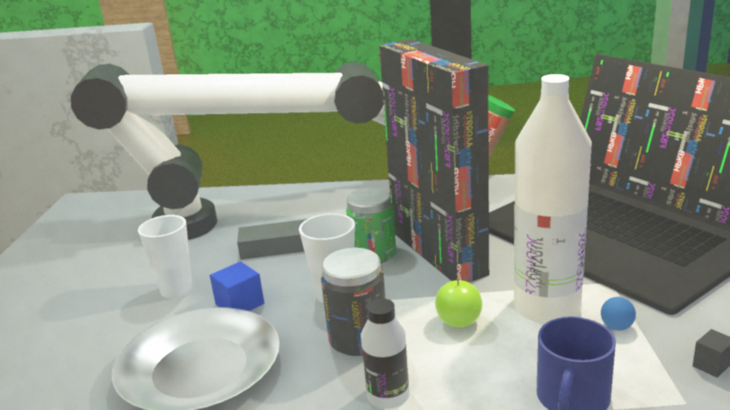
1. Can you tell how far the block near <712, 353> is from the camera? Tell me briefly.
Somewhere near 0.796 meters.
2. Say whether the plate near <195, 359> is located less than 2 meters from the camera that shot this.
Yes.
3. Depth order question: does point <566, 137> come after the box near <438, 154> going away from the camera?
No.
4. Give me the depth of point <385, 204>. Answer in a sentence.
I'd say 1.053 meters.
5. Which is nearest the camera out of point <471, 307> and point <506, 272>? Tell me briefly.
Going with point <471, 307>.
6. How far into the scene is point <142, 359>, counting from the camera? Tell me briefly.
About 0.901 meters.
